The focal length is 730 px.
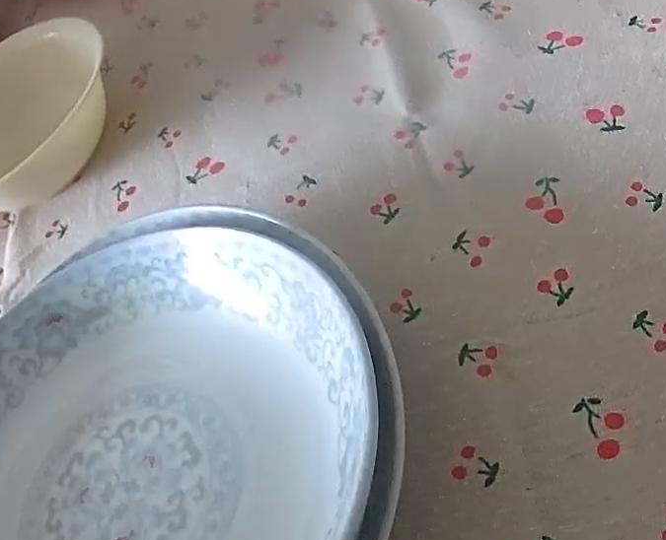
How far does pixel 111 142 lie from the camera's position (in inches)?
13.84

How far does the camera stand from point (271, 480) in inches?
7.10

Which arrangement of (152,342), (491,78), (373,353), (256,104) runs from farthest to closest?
1. (256,104)
2. (491,78)
3. (152,342)
4. (373,353)

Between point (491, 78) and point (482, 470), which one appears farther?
point (491, 78)

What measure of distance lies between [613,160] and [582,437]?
0.099 metres

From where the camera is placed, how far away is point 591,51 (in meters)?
0.268

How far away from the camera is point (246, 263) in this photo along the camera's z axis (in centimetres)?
20.6

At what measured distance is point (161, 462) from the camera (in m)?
0.201

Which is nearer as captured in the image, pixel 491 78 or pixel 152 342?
pixel 152 342

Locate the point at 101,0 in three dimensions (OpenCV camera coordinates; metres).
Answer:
(-0.142, -0.177, 0.433)

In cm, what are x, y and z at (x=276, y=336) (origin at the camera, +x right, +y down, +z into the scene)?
(-1.5, 1.8, 20.2)

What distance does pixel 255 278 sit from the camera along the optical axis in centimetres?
20.5

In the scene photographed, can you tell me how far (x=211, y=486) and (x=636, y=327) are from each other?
133mm

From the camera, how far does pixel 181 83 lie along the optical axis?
0.354 m

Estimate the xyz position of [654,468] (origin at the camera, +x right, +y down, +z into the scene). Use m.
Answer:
(0.090, 0.051, 0.185)

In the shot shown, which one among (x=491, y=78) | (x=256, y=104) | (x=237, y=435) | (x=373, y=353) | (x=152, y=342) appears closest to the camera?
(x=373, y=353)

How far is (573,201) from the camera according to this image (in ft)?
0.782

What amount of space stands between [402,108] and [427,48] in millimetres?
35

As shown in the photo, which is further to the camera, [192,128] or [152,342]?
[192,128]

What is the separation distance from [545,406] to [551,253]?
0.171 feet

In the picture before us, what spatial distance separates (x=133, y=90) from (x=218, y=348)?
8.21 inches

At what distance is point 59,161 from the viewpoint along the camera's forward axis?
1.038 feet
